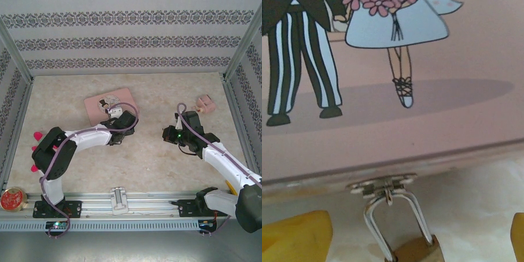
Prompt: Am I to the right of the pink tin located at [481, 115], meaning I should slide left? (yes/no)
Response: no

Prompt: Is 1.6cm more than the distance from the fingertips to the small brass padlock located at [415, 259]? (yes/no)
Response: no

